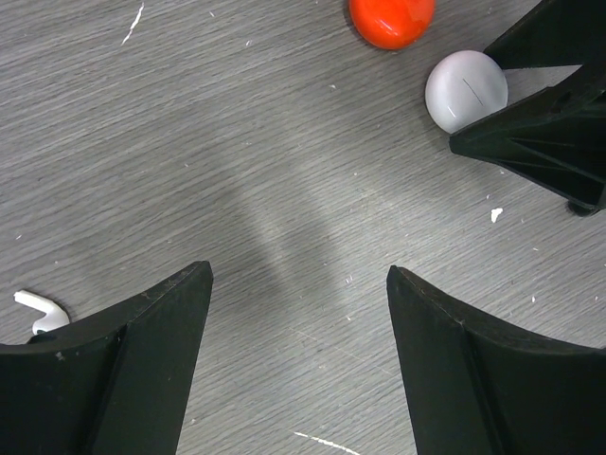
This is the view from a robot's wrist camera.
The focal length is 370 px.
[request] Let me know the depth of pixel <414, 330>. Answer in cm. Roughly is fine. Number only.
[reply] 11
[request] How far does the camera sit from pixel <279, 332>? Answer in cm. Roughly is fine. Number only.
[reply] 21
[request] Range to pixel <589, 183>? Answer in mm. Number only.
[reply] 175
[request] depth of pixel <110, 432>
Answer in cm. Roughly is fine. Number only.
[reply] 7
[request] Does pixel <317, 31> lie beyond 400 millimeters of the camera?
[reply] No
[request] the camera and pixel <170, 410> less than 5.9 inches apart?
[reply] Yes
